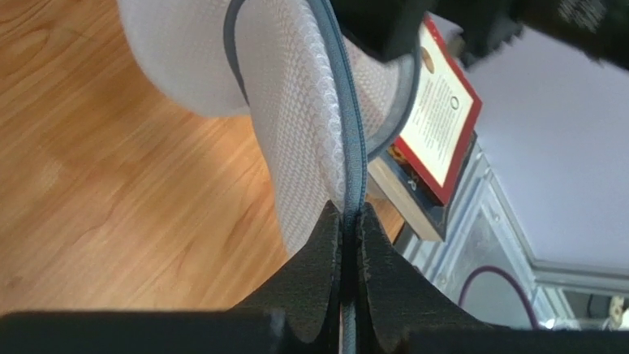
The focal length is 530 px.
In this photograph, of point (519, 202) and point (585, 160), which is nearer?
point (585, 160)

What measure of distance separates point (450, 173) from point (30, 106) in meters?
0.35

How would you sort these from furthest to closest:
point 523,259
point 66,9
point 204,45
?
point 523,259 > point 66,9 > point 204,45

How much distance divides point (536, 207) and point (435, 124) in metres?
0.34

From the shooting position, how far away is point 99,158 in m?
0.36

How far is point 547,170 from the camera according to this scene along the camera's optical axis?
0.68 meters

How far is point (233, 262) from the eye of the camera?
0.44 metres

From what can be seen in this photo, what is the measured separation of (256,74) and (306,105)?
0.04 m

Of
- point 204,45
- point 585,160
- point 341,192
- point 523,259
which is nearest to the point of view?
point 341,192

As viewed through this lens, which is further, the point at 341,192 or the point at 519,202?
the point at 519,202

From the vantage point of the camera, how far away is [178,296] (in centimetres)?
40.3

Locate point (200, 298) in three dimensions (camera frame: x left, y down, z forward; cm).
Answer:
(8.6, 9.2, 41.6)

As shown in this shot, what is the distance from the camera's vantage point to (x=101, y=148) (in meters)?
0.36

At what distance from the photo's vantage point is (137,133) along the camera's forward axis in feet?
1.25

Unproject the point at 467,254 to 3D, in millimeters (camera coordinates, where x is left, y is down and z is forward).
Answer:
(-200, 101, 683)

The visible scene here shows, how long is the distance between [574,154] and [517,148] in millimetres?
71

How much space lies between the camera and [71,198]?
35.0cm

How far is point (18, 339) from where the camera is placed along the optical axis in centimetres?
3.4

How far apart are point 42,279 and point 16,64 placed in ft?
0.43

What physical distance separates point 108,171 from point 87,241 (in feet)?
0.15

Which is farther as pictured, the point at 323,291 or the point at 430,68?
the point at 430,68

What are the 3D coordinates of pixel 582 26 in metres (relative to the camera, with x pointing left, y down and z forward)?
(-0.099, -0.055, 0.184)

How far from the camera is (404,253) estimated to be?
0.59m
